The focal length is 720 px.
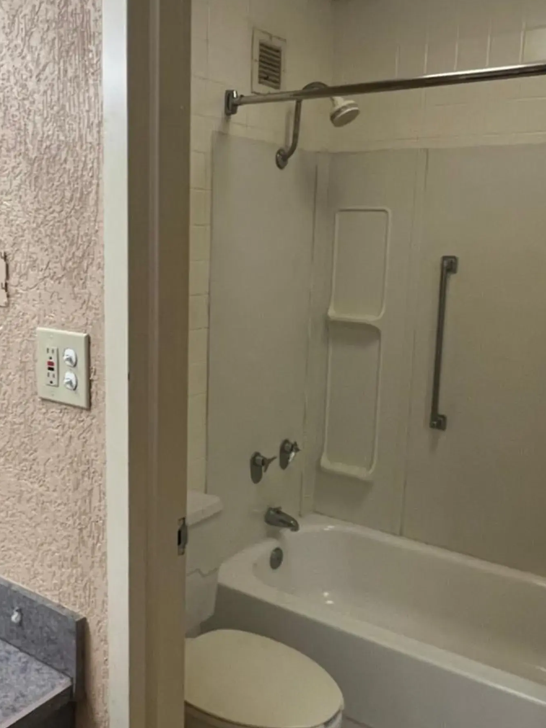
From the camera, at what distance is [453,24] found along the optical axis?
243 cm

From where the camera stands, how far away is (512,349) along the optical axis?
247 cm

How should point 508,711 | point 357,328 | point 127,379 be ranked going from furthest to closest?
point 357,328, point 508,711, point 127,379

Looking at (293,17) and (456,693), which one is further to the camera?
(293,17)

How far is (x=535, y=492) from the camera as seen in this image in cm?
249

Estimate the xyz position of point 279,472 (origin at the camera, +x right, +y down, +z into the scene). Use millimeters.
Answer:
(23, 401, 2648)

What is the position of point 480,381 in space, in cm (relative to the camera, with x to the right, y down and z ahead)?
(72, 6, 253)

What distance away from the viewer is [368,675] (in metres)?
2.09

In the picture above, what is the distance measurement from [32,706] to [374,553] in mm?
1823

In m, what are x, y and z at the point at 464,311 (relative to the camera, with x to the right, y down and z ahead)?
(0.66, -0.18, 2.53)

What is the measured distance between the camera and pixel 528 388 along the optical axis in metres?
2.46

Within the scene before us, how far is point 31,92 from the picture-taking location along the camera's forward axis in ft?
3.55

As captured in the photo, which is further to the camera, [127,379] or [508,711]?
[508,711]

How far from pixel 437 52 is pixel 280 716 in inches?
83.1

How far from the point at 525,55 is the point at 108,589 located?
6.88 feet

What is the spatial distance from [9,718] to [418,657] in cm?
126

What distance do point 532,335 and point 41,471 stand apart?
1.78 meters

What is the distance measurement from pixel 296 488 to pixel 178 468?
5.58 feet

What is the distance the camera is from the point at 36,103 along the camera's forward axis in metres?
1.08

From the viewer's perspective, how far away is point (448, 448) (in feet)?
8.61

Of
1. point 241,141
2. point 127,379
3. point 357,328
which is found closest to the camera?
point 127,379

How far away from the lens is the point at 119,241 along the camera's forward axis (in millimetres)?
1009

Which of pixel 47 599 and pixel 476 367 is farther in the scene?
pixel 476 367
